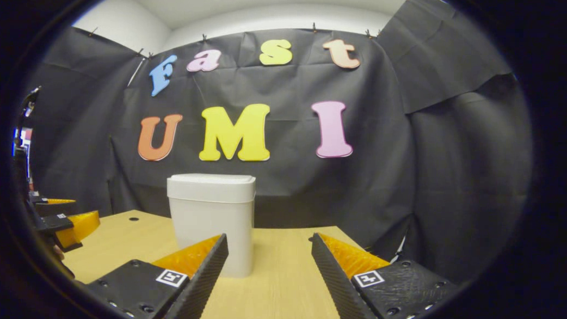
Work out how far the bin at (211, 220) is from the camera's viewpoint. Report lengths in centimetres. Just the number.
32.5
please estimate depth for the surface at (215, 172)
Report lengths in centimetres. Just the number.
78.3
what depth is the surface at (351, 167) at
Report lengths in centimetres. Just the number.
74.5
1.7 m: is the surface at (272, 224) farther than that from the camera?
No.
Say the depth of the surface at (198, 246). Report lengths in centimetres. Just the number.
10.9
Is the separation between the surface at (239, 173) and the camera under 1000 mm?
Yes.
